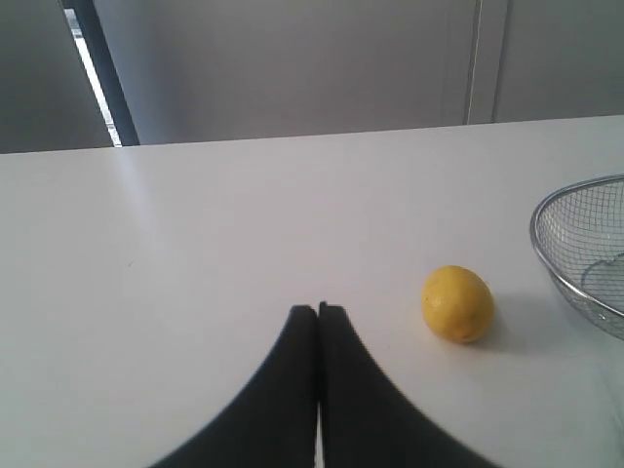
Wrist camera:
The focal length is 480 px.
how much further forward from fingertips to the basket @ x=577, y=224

Around 0.33 m.

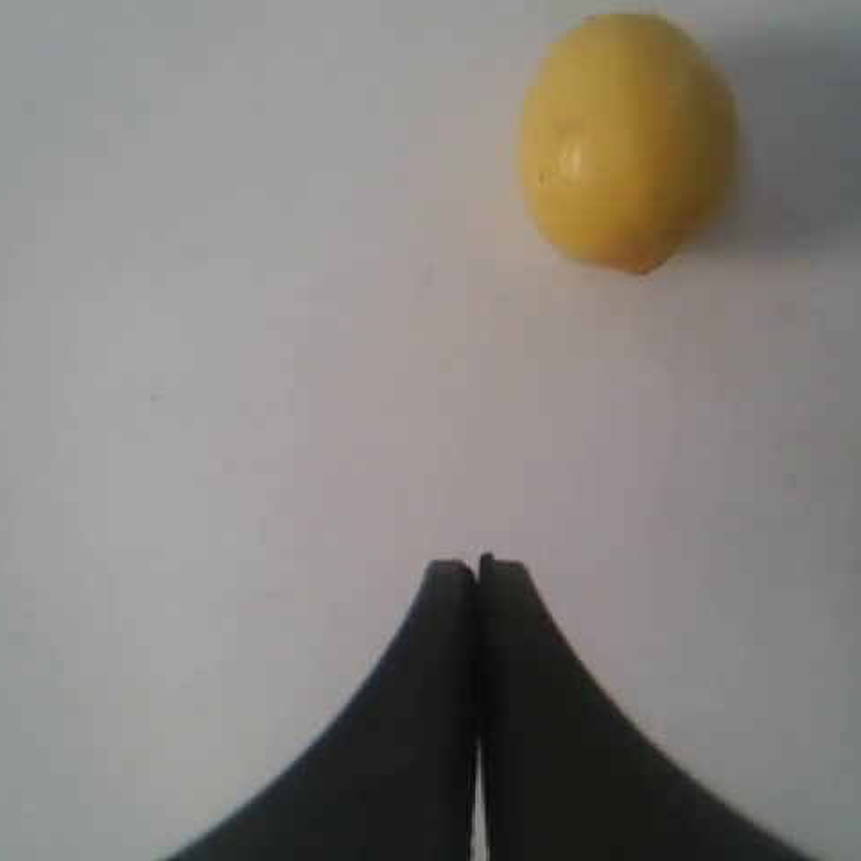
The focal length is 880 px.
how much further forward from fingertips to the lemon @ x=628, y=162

Around 0.12 m.

